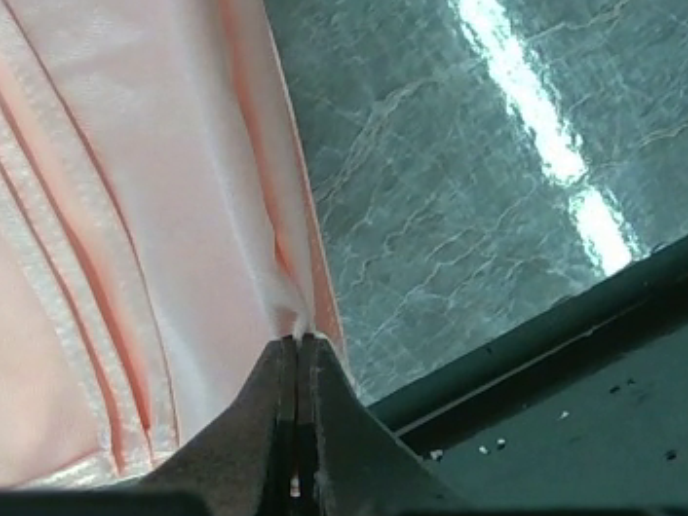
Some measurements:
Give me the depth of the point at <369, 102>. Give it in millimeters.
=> About 198 millimeters
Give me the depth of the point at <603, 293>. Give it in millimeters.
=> About 218 millimeters
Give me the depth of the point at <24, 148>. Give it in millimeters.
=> About 193 millimeters
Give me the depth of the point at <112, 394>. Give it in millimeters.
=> About 214 millimeters
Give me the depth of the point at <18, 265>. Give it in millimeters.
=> About 202 millimeters
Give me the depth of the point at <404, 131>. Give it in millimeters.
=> About 201 millimeters
